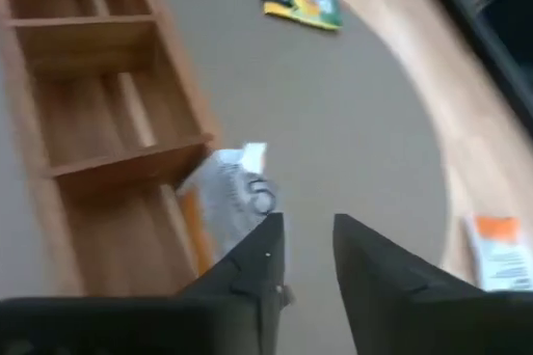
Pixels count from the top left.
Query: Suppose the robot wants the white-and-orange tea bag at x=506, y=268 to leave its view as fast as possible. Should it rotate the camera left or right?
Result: Left
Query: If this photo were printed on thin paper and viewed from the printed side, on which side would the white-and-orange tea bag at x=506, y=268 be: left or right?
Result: Right
